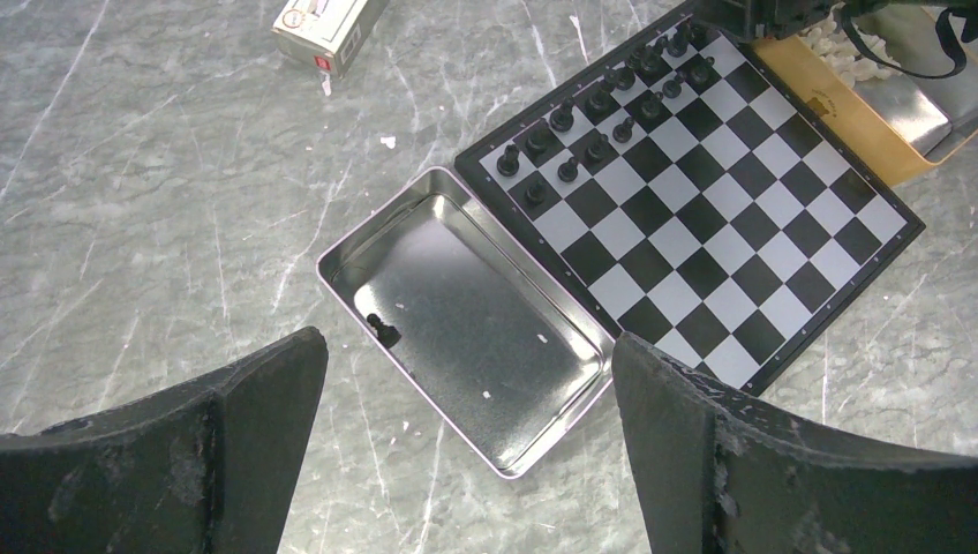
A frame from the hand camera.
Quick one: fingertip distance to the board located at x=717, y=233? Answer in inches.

Close to 12.3 inches.

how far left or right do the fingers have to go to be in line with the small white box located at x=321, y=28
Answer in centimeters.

I'd say 12.7 centimeters to the left.

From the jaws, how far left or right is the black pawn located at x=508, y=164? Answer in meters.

0.019 meters to the right, roughly.

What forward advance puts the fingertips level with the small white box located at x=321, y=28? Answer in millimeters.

313 millimeters along the approach axis.

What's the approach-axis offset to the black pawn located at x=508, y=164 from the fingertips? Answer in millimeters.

Something like 231 millimeters.

